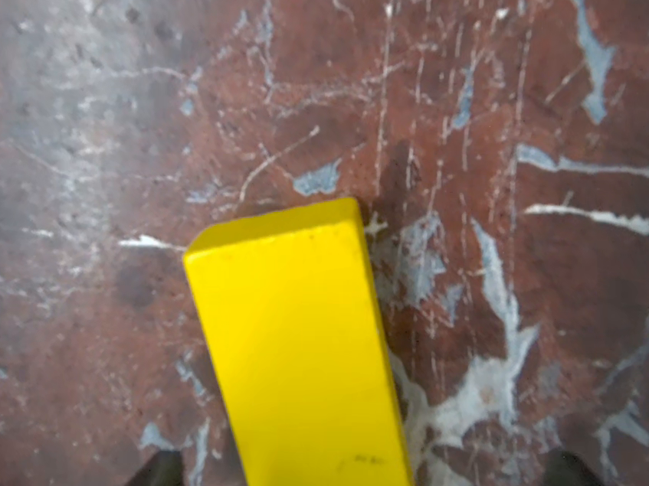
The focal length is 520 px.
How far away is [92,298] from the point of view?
0.11 metres

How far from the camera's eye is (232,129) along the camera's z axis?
9.4 centimetres

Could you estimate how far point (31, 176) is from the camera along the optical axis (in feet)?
0.33

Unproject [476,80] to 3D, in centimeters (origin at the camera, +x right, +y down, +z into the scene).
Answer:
(2.7, -2.7, 8.8)

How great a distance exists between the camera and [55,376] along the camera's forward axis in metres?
0.12

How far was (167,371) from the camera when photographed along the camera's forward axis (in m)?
0.11

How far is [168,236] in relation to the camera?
0.10m

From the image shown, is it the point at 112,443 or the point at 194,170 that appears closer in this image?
the point at 194,170

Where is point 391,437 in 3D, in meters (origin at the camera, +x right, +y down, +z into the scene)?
(0.013, 0.032, 0.097)

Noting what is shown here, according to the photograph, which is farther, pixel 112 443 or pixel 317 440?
pixel 112 443

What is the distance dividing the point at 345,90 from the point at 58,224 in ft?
0.20

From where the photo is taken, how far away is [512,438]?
0.371ft

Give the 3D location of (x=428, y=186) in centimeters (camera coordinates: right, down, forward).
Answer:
(2.0, -1.0, 9.5)

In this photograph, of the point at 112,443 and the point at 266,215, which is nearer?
the point at 266,215

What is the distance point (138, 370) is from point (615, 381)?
0.10 meters

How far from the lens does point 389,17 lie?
0.09m

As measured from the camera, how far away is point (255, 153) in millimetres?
95

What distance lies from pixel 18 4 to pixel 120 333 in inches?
2.39

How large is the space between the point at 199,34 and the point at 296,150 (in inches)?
1.00

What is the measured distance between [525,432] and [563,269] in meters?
0.04

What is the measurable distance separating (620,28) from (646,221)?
0.03 meters
